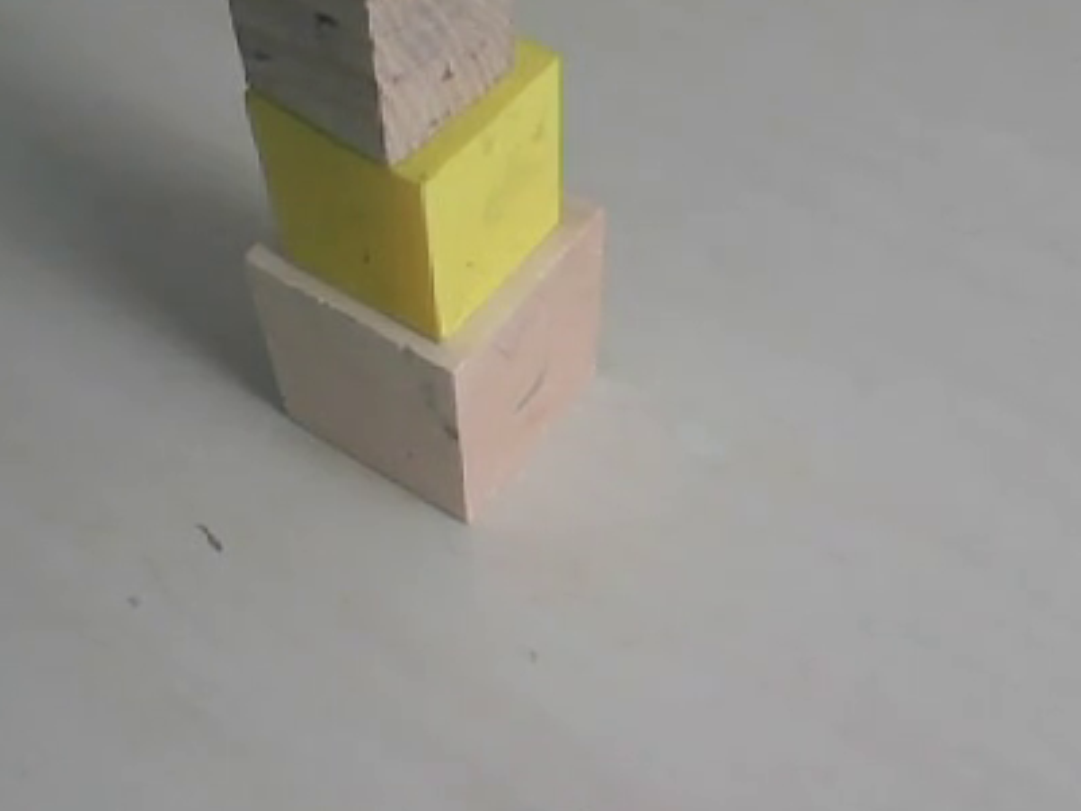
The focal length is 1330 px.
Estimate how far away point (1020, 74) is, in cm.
55.7
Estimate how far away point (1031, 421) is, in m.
0.465
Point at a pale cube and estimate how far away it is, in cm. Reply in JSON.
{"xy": [432, 370], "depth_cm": 38.1}
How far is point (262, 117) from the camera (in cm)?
34.7
